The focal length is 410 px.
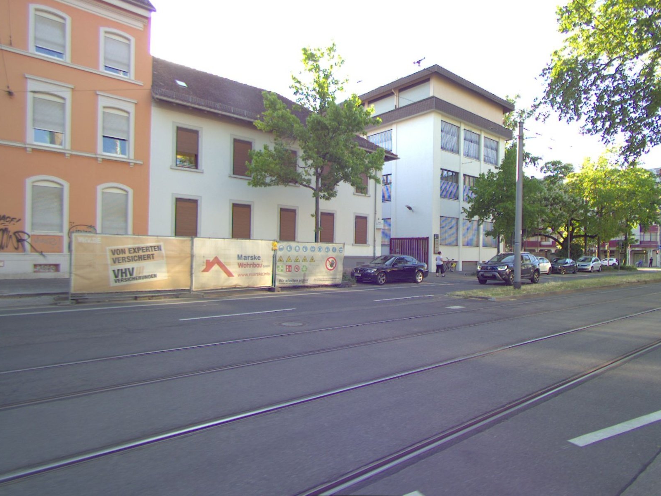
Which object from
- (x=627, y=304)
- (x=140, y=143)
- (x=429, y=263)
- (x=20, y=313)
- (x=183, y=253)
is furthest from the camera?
(x=429, y=263)

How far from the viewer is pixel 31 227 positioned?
16651mm

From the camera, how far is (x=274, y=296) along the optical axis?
1316 cm

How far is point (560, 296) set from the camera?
1357 centimetres

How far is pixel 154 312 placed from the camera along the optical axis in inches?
378

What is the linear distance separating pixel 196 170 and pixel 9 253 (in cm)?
792

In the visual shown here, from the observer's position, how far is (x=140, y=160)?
18819 millimetres

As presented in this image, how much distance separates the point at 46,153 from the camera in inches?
660

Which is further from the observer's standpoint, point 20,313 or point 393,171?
point 393,171

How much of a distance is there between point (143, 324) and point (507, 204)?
2596 cm

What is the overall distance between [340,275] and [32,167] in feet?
42.8

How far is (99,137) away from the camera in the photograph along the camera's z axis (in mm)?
18132

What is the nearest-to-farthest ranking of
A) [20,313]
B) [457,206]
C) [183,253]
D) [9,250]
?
[20,313]
[183,253]
[9,250]
[457,206]

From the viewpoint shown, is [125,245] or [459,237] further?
[459,237]

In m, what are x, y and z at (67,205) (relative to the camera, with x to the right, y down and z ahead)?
(-10.58, -1.67, 17.24)

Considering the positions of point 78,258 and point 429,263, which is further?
point 429,263

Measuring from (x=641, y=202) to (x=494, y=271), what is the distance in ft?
132

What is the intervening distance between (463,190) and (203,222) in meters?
23.1

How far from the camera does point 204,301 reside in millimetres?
12033

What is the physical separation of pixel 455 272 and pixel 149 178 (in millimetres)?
19689

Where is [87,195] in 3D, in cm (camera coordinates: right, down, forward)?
(-1005, -209, 1762)

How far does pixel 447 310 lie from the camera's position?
1022 cm

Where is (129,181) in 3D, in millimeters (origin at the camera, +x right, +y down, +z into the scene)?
(-8803, -2828, 18579)
